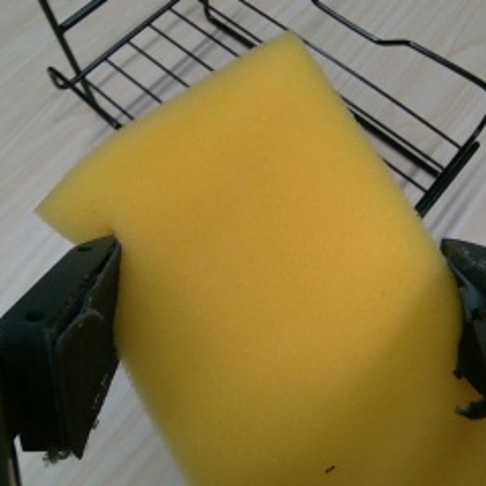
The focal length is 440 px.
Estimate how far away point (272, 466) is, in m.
0.08
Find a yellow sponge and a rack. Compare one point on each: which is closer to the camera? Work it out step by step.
Yellow sponge: at (288, 310), depth ≈ 9.0 cm
Rack: at (189, 35), depth ≈ 30.5 cm
Compare the depths: 9.0 < 30.5
Closer: yellow sponge
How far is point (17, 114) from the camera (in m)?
0.28
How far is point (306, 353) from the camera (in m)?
0.09
